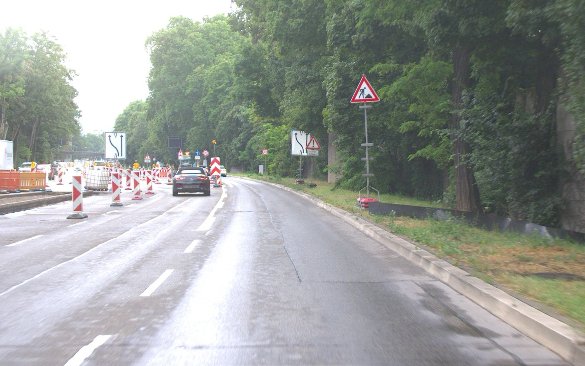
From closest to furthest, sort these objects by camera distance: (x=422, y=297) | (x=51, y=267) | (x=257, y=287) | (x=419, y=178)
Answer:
(x=422, y=297)
(x=257, y=287)
(x=51, y=267)
(x=419, y=178)

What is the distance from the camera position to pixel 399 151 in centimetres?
4514

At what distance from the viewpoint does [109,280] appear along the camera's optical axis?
554 inches

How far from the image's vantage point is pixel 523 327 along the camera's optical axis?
9.84 metres

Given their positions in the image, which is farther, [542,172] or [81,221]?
[81,221]

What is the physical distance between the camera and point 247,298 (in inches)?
476

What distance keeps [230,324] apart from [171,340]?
3.66ft

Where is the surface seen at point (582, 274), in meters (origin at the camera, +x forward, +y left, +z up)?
(13.64, -3.81, -1.23)

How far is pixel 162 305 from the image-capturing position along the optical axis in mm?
11456

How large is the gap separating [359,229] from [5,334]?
14.8 meters

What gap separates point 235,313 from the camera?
10993 millimetres

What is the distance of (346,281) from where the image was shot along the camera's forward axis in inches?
553

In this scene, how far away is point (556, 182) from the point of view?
77.1 ft

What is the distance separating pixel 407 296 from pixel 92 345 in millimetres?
4544

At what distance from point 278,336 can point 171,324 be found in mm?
1156

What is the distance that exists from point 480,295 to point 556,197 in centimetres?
1209

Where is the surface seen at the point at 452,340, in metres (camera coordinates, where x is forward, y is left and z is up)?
(9.36, -1.45, -1.44)

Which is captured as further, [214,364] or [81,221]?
[81,221]

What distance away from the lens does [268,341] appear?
9.11m

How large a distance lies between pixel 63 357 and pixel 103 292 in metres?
4.33

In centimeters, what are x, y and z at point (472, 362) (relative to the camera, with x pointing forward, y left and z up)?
(827, -144, -144)

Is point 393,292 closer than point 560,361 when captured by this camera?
No

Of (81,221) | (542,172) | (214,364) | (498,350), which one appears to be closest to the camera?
(214,364)
